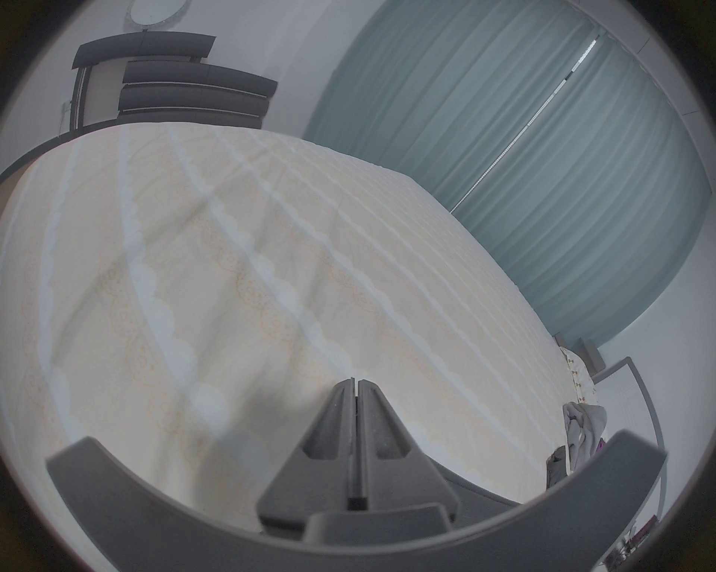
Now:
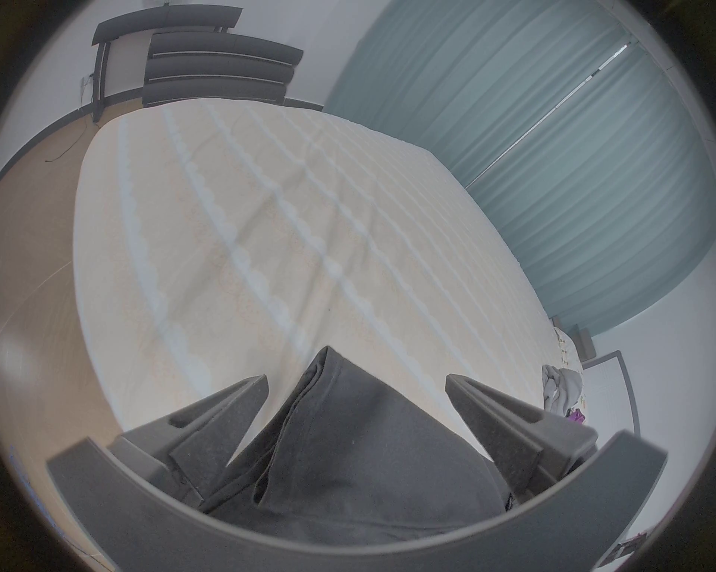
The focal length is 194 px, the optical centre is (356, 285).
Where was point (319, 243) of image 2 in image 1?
[187, 351]
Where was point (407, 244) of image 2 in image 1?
[385, 309]
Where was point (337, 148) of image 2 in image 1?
[283, 169]
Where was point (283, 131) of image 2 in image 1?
[205, 152]
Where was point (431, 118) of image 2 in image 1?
[409, 142]
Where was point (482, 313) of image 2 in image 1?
[502, 384]
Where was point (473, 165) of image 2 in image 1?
[456, 187]
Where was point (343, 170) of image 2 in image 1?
[282, 196]
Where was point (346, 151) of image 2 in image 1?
[297, 172]
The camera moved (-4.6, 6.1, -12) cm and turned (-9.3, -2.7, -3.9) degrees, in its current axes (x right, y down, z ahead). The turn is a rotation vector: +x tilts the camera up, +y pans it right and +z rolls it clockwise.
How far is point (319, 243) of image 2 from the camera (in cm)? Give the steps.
Same point in image 1: (187, 351)
Lens distortion: too large to triangulate
Estimated depth ≈ 20.7 cm
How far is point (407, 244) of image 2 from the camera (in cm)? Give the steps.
Same point in image 1: (385, 309)
Lens distortion: small
With the camera's turn undone = (385, 309) rotated by (9.3, 2.7, 3.9) degrees = (394, 280)
Disparity in y = 280 - 244 = 36 px
Pixels from centre = 280 - 285 = -5 px
Depth = (focal length × move down - pixels from centre × move ahead) / disparity = (194 × 6.1 - (-5) × (-12)) / 36 = (1183.4 - 60) / 36 = 1123.4 / 36 = 31.2 cm
